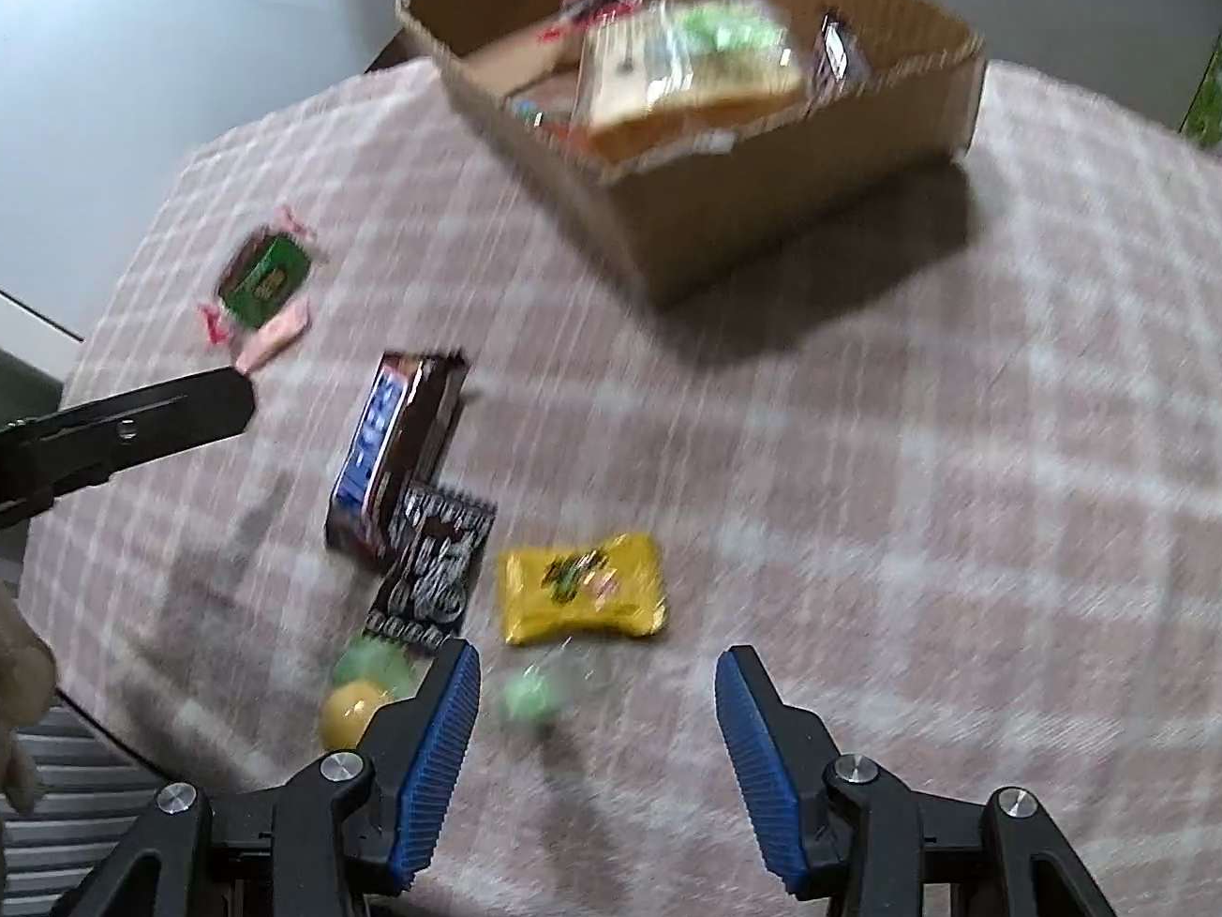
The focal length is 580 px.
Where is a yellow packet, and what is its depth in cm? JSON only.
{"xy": [554, 591], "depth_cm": 16.1}
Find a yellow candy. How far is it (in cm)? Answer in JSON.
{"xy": [346, 714], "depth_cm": 15.9}
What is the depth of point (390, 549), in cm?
17.6
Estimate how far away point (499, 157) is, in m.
0.23
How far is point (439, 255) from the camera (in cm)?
22.3
